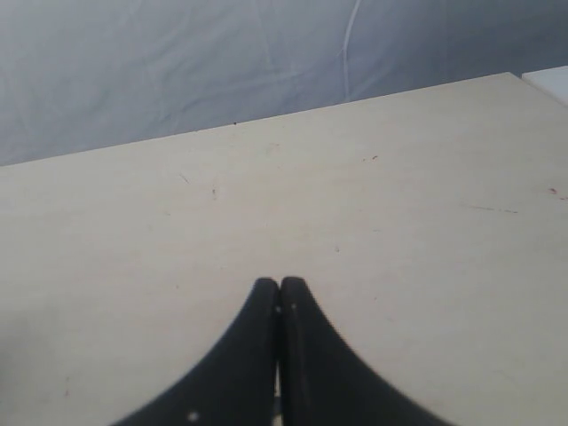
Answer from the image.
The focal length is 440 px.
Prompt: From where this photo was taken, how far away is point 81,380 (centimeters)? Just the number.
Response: 32.9

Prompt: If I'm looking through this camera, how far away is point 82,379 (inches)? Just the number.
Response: 13.0

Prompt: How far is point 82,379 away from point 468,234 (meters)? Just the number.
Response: 0.331

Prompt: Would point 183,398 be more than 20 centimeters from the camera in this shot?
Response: no

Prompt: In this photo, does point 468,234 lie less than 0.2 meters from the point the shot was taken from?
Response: no

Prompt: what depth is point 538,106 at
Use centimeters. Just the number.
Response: 53.7

